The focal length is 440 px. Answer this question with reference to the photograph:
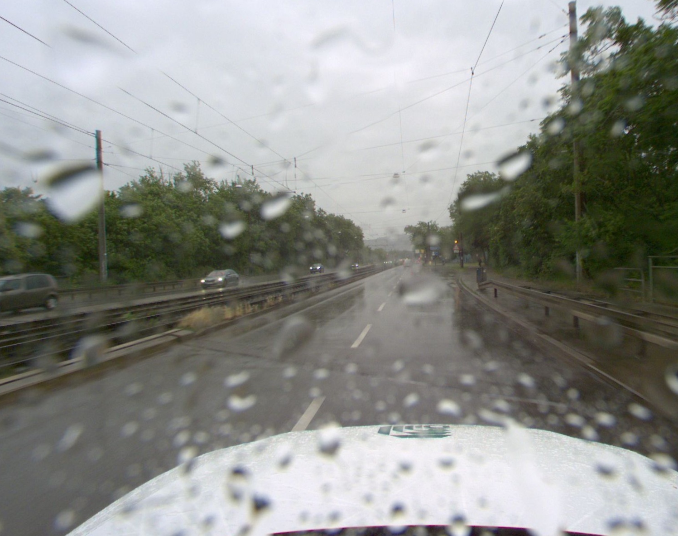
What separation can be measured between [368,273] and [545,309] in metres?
38.3

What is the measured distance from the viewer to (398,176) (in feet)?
126

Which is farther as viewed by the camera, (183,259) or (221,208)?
(221,208)

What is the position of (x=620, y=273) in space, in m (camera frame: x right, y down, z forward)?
(10.95, 0.22, 15.52)

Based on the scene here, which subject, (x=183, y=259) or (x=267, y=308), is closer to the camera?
(x=267, y=308)

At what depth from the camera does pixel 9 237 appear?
100 ft

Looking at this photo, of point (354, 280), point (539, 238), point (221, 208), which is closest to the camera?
point (539, 238)

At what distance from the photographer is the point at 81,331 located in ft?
34.6

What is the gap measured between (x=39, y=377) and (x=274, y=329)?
482 cm

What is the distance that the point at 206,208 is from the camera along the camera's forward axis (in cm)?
6104

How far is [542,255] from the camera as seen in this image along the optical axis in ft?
71.2

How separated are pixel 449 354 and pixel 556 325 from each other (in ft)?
11.0

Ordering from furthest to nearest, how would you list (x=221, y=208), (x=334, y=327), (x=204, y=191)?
1. (x=204, y=191)
2. (x=221, y=208)
3. (x=334, y=327)

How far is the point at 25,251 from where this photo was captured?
3170 centimetres

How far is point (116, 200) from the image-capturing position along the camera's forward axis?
4500 cm

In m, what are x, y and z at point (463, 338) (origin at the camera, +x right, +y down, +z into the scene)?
(2.52, 1.39, 8.47)

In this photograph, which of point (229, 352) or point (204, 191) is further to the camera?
point (204, 191)

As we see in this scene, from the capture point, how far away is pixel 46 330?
38.3ft

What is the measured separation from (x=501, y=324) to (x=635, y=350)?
386cm

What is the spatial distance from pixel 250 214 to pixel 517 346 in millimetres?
76818

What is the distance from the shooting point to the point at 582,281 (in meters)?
16.3

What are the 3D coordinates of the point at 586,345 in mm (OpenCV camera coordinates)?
(4054, 1246, 6647)

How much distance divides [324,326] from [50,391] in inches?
219
